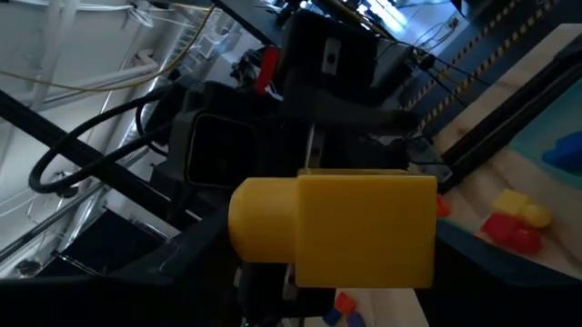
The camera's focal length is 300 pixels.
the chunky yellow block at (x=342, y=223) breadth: 31 millimeters
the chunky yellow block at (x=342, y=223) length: 58 millimeters
